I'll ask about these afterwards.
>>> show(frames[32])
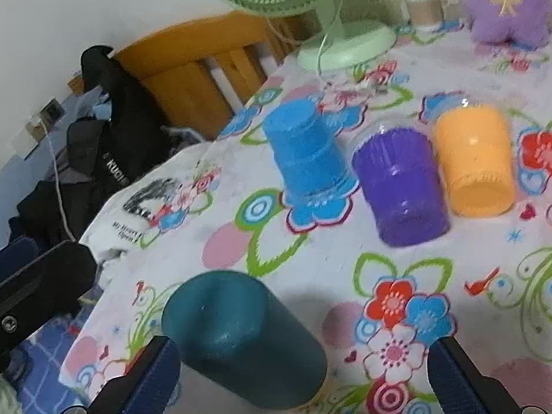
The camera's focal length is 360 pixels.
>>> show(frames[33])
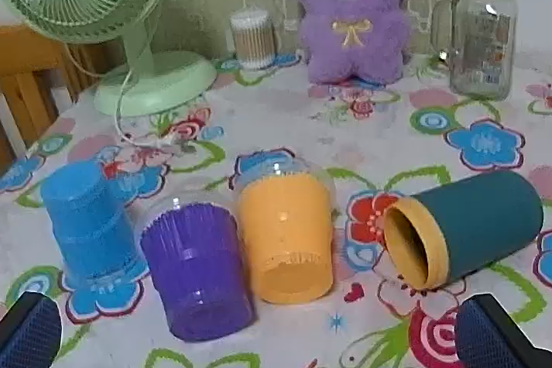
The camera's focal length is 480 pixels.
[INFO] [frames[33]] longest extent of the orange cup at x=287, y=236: 0.090 meters
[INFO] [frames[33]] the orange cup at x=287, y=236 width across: 0.061 meters
